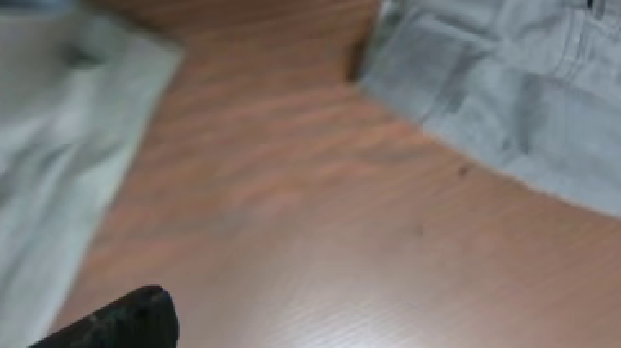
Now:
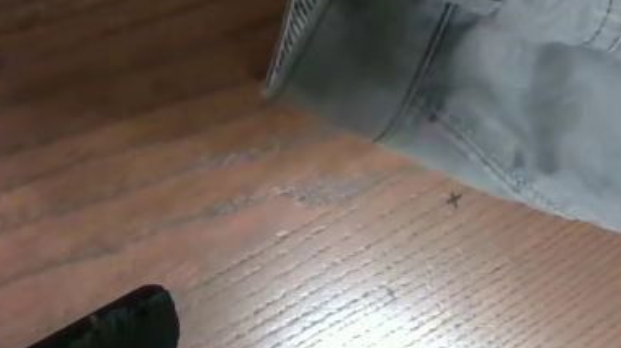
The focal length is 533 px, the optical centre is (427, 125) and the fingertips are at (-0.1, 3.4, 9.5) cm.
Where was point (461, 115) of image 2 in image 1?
[471, 112]
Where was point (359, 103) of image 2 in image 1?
[411, 98]
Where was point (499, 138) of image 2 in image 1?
[494, 129]
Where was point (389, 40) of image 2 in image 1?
[432, 61]
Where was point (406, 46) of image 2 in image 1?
[441, 66]
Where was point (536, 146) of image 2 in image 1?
[518, 137]
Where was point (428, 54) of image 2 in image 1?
[454, 72]
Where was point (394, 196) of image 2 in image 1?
[425, 166]
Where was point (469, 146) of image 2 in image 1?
[475, 132]
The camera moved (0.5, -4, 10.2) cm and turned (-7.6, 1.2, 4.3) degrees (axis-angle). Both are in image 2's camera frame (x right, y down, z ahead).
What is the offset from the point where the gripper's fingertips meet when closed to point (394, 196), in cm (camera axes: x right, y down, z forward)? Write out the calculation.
Match in image 1: (425, 166)
Lens distortion: small
Without the rotation = (425, 166) rotated by (7.6, -1.2, -4.3) degrees = (414, 96)
Parallax in y = 96 - 196 = -100 px
Pixels from centre = 96 - 125 = -29 px
Depth = (focal length · move down - pixels from centre · move ahead) / parallax = (533 · (-4) - (-29) · 10.2) / (-100) = (-2132 - (-295.8)) / (-100) = -1836.2 / (-100) = 18.4 cm
Right of the camera = (x - centre x) · depth / focal length = (394 - 427) · 18.4 / 533 = -1.1 cm
Down from the camera = (y - centre y) · depth / focal length = (196 - 125) · 18.4 / 533 = 2.5 cm
From the fingertips = (right, down, depth) - fingertips = (-1.1, 2.5, 18.4) - (-0.1, 3.4, 9.5) = (-1.0, -0.9, 8.9) cm
Between the fingers? no
